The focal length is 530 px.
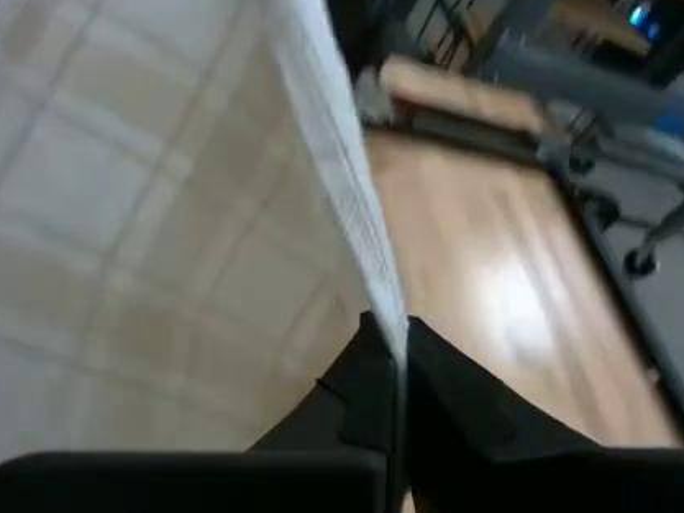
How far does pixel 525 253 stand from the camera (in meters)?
0.646

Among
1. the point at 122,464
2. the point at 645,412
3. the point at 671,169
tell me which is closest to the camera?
the point at 122,464

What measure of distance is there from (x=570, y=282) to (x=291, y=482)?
2.212 feet

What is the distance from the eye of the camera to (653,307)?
1975 millimetres

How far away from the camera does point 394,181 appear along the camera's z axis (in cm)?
63.1

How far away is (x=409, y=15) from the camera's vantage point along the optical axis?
1.609 m

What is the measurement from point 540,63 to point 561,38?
0.093 meters

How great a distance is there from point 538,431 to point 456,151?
69.3 centimetres

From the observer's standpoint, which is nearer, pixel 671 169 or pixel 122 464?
pixel 122 464

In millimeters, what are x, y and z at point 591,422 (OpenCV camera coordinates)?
(250, 166, 525)

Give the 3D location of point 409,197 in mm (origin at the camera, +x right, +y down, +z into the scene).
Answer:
(79, -69, 624)

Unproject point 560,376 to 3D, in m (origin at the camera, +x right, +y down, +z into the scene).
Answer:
(0.227, 0.124, 0.547)

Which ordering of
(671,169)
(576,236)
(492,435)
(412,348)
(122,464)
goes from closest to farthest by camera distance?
(122,464)
(492,435)
(412,348)
(576,236)
(671,169)

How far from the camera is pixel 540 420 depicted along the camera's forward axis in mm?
66

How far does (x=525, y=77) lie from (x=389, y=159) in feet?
2.398

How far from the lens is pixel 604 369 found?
57.8 cm

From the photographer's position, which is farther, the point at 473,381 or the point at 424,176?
the point at 424,176

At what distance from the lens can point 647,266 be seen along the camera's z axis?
6.679ft

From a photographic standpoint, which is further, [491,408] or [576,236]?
[576,236]

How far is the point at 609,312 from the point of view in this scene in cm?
64.2

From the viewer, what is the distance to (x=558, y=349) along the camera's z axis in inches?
22.39

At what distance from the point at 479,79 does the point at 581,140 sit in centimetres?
61.5
